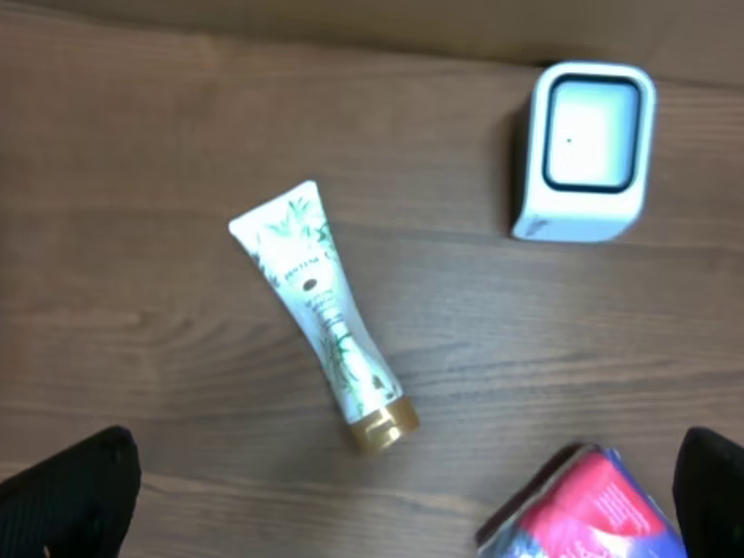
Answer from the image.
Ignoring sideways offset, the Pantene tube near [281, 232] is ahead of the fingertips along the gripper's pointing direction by 30.3 cm.
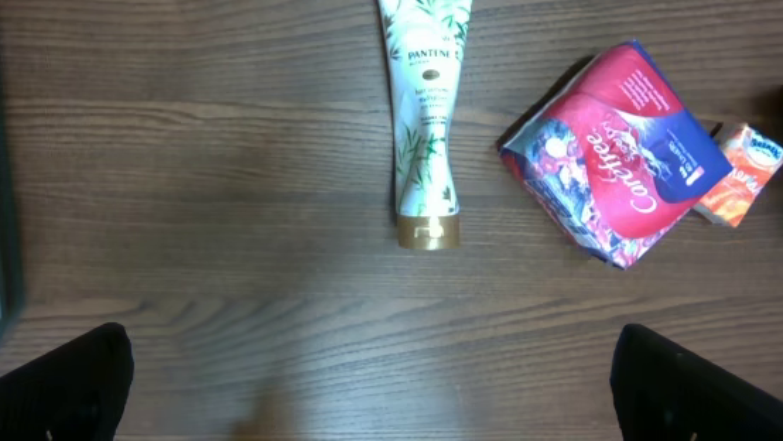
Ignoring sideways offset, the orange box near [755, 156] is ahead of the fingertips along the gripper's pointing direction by 27.0 cm.
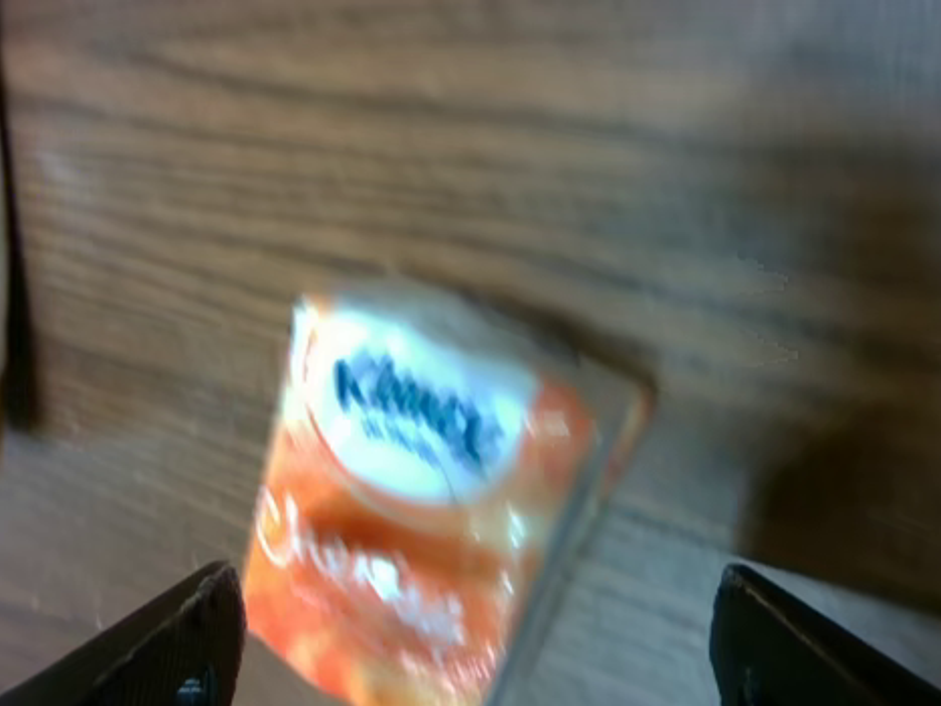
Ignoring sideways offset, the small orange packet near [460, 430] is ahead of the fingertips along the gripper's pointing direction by 0.7 cm.
